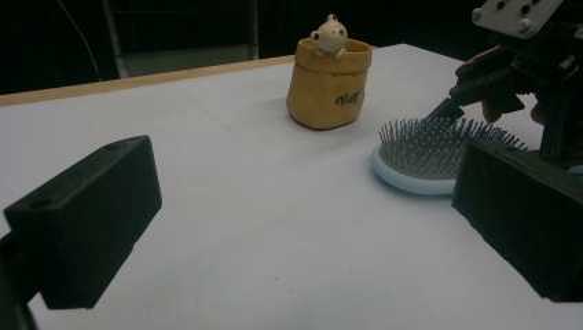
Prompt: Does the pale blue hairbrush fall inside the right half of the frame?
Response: Yes.

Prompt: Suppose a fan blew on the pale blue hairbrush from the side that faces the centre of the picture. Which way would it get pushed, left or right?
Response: Right.

